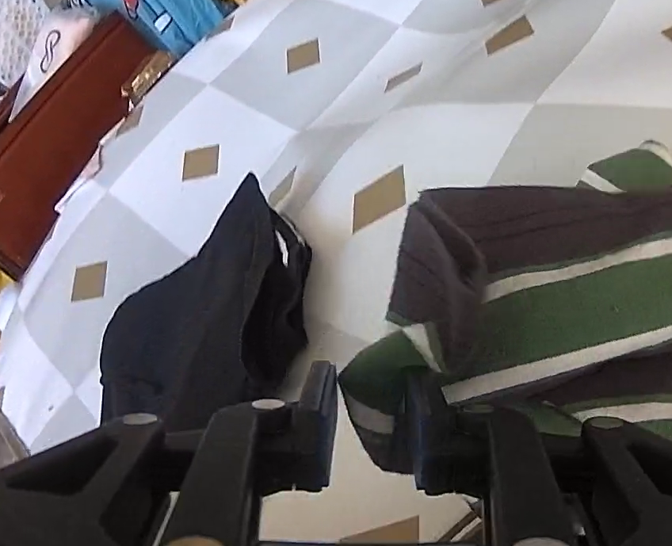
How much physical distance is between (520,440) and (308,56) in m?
0.690

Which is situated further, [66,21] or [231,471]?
[66,21]

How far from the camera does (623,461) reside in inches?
2.96

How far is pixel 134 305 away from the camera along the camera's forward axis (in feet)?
1.751

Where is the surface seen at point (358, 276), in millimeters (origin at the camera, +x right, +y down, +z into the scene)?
(14, 3, 375)

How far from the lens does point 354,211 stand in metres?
0.424

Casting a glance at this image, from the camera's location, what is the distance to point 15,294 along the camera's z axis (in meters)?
0.717

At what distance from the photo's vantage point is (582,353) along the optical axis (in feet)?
0.461

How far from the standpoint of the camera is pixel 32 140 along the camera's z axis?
834 millimetres

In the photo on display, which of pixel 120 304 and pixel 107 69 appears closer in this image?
pixel 120 304

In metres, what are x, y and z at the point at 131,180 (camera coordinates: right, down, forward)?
(-0.247, -0.109, 0.680)

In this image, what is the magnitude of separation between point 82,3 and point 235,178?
2.176ft

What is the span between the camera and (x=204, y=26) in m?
0.877

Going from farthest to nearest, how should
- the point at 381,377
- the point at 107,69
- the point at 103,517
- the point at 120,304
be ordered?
1. the point at 107,69
2. the point at 120,304
3. the point at 381,377
4. the point at 103,517

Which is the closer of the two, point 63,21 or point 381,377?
point 381,377

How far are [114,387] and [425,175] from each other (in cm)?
31.2

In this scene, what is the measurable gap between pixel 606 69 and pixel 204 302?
1.115 feet

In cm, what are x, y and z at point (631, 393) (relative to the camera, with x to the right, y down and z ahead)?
(8.3, 3.5, 15.0)

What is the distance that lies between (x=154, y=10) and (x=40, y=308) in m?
0.527

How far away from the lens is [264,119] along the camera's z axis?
26.95 inches

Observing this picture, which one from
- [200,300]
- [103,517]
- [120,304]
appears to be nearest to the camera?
[103,517]

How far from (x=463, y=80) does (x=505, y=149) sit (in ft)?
0.370

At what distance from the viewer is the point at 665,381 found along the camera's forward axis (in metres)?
0.150
